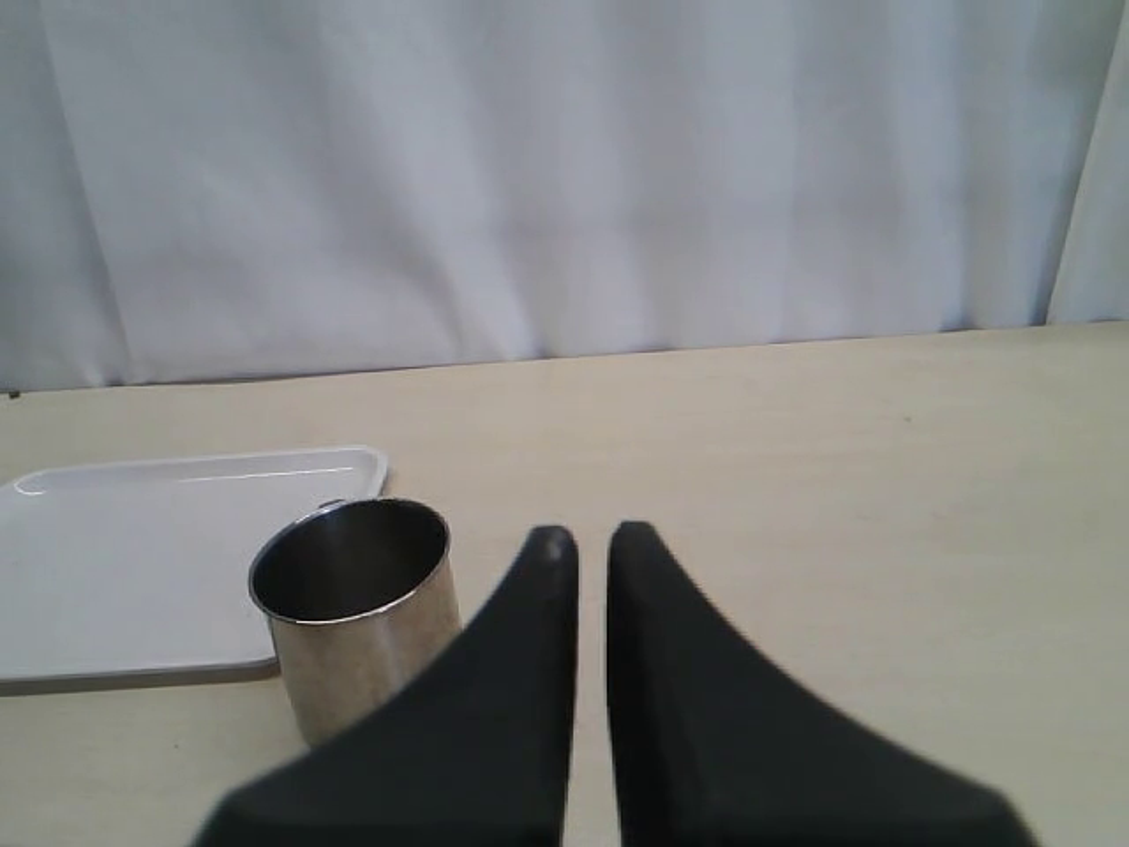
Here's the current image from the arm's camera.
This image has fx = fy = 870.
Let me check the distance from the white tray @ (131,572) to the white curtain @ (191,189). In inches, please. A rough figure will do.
12 in.
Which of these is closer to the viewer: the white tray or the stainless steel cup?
The stainless steel cup.
